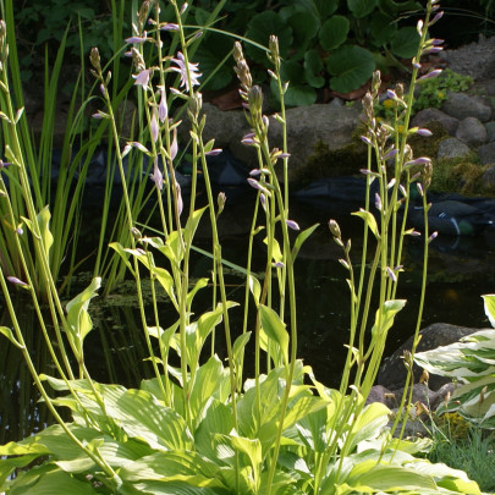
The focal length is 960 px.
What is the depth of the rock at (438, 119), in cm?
590.2
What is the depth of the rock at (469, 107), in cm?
593.8
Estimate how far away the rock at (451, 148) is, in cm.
564.8
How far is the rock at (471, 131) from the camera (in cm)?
574.6
